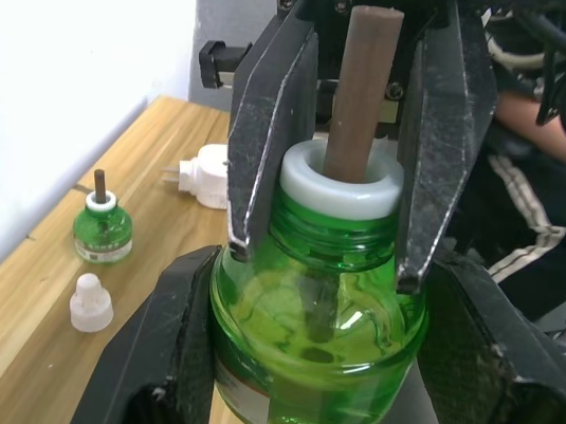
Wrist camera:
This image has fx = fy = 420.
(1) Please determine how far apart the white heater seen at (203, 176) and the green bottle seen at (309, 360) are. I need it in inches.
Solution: 11.8 in
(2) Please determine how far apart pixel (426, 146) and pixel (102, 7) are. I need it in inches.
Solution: 15.4 in
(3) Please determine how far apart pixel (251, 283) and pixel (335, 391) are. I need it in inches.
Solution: 0.9 in
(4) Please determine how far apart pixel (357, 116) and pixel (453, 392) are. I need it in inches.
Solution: 1.9 in
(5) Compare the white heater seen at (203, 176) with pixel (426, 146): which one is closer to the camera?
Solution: Pixel (426, 146)
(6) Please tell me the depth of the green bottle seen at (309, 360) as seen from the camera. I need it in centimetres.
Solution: 7.1 cm
